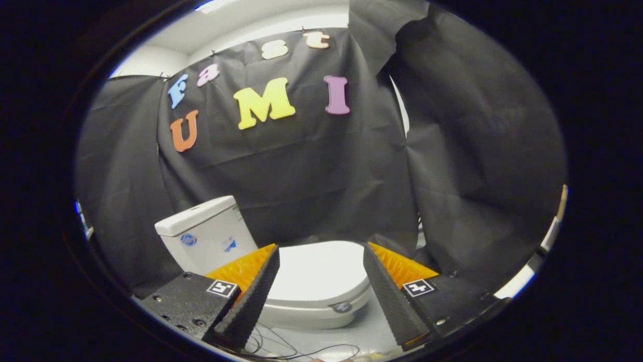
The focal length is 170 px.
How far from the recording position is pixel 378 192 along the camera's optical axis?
1.109 metres

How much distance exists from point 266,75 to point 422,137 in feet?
3.579

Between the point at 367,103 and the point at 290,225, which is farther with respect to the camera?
the point at 290,225

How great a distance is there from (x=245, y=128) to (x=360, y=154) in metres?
0.788

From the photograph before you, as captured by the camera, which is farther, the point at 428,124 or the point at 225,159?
the point at 225,159

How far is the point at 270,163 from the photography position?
41.85 inches

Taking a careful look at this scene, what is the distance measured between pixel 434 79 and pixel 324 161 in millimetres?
861

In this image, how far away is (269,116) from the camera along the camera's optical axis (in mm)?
965

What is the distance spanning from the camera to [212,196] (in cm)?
106.0

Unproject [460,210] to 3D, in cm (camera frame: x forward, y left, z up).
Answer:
(47.8, -55.7, -13.3)

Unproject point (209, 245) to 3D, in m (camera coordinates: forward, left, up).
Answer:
(0.417, 0.373, -0.246)

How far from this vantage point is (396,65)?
0.579 metres

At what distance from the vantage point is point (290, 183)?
1.114m

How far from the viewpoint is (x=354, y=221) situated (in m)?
1.189

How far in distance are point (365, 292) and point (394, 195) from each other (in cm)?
81.9

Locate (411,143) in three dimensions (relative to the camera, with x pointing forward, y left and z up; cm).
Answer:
(76.8, -47.6, 22.8)

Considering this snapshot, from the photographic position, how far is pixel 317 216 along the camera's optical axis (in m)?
1.190

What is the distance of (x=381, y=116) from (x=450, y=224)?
0.788 m

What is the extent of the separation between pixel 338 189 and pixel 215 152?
94.4 centimetres

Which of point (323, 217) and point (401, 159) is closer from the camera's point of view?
point (401, 159)

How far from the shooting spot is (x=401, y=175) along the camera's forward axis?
3.187 ft
